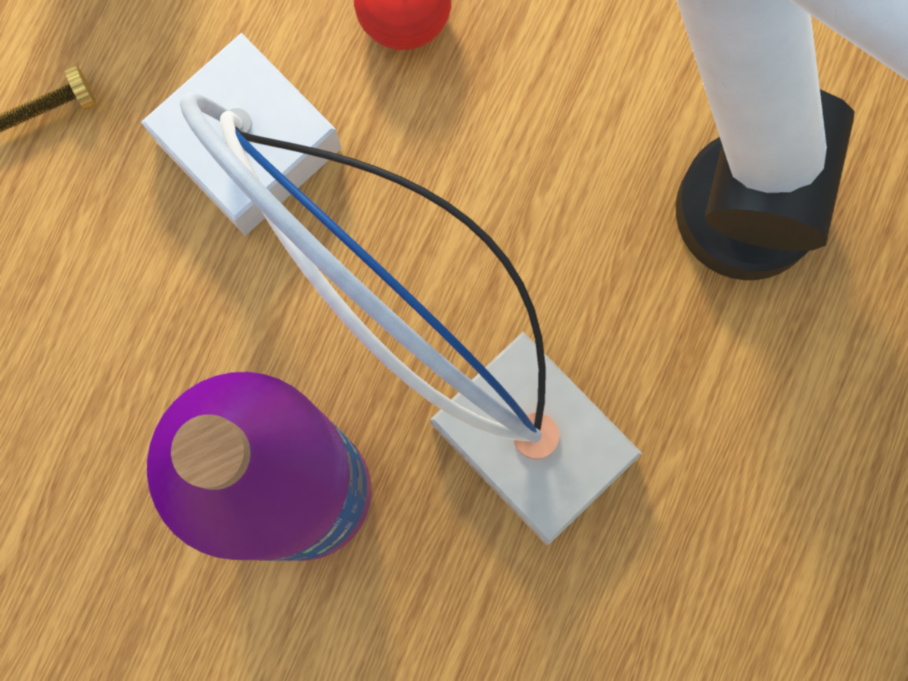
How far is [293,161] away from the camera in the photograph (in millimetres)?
848

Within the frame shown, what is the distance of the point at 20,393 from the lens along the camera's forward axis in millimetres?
870

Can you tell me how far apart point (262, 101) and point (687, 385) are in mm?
327

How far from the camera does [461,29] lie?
0.906 metres

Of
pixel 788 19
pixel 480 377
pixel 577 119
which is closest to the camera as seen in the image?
pixel 788 19

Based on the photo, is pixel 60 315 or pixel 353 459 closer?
pixel 353 459

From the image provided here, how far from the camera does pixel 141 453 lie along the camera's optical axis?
0.862m

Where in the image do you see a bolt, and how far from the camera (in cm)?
(51,100), 88.2 cm

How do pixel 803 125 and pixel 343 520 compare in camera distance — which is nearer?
pixel 803 125

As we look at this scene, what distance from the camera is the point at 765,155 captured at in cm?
69.3

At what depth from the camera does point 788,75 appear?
612 millimetres

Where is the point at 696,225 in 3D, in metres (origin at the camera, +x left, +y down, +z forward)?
(-0.153, -0.073, 0.846)

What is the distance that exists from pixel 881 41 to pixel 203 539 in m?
0.356

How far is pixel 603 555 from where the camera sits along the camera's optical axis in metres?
0.848

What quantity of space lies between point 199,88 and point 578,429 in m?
0.323

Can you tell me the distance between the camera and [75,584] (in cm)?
84.9

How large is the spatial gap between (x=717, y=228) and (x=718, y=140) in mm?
85

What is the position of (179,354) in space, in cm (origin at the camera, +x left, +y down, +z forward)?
(17.8, 0.9, 87.3)
